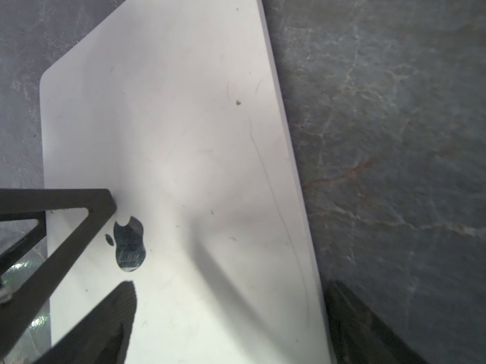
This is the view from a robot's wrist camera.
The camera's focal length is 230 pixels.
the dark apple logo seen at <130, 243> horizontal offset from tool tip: Left by 6.3 centimeters
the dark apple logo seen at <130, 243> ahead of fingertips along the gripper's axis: 4.8 centimeters
